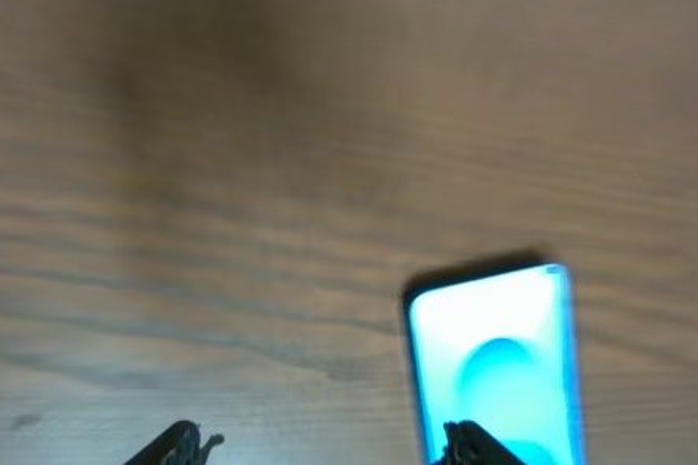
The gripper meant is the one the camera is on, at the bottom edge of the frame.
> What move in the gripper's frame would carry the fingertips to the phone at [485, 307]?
Right: 7.0cm, then down: 3.8cm, then forward: 11.7cm
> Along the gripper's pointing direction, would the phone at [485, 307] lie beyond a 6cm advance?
Yes
